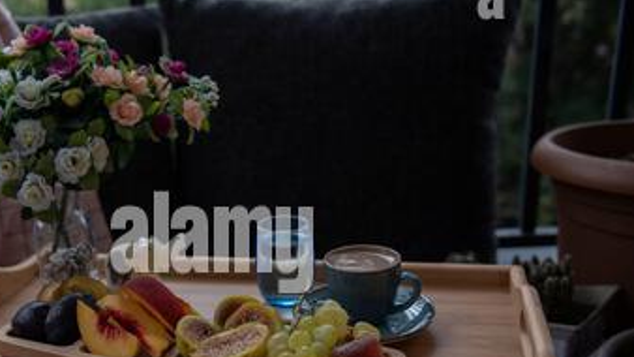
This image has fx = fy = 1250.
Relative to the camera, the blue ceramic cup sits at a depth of one hundred one centimetres.
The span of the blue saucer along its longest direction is eleven centimetres.
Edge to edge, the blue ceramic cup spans six centimetres.
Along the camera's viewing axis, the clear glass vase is one hundred nine centimetres out.
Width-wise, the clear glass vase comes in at five centimetres.
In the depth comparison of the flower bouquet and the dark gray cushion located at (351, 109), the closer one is the flower bouquet.
